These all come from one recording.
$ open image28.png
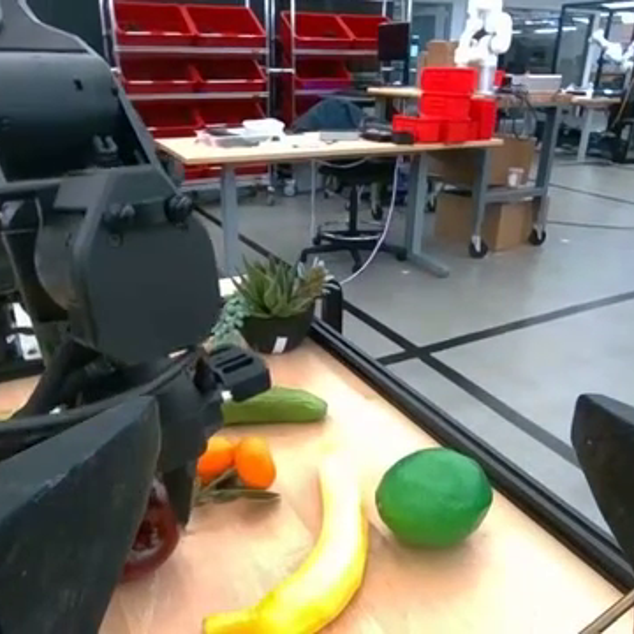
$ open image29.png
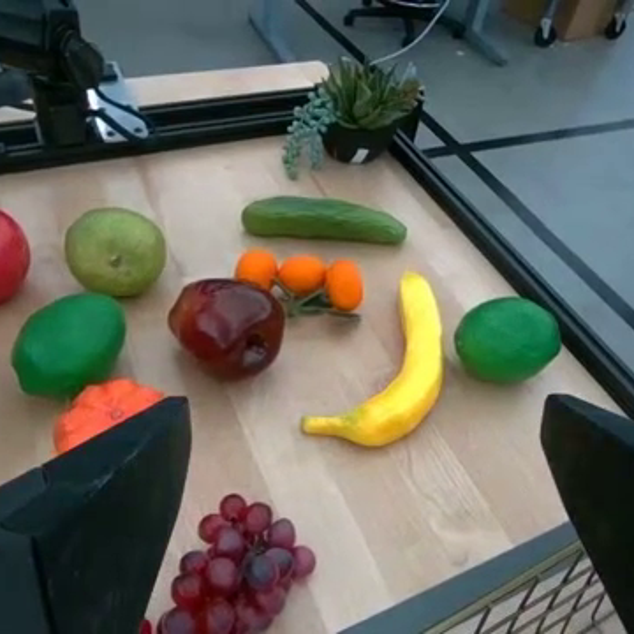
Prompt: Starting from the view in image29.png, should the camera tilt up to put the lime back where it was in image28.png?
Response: yes

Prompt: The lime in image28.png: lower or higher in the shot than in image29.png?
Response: lower

